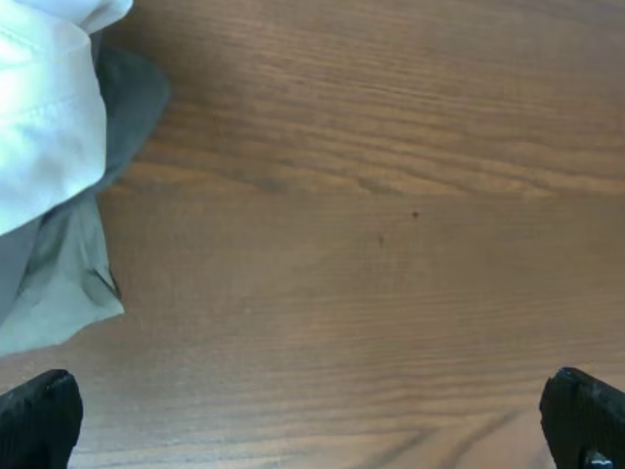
sensor-to-point x=427, y=313 distance:
0.385 m
point x=310, y=407 to point x=427, y=313 dist:
0.116 m
camera range to point x=510, y=347:
0.409 m
point x=274, y=189 camera distance:
0.356 m
which farther point x=310, y=407 or point x=556, y=145:
point x=556, y=145
Euclidean distance point x=556, y=145 to point x=91, y=32:
0.417 m
point x=317, y=120 vs point x=91, y=32 depth delta:
0.155 m
3D distance between point x=510, y=347 and point x=317, y=120:
0.245 m
